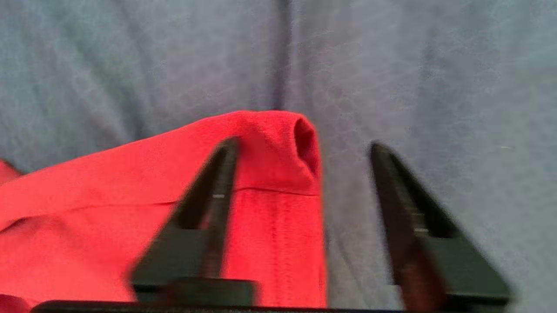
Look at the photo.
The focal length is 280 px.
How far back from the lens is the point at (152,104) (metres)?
0.138 m
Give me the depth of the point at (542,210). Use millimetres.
137 mm
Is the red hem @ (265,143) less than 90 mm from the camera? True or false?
false
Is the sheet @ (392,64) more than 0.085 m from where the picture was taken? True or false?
true
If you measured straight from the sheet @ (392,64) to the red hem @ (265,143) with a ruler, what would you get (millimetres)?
70 mm
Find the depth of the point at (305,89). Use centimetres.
13.3 cm
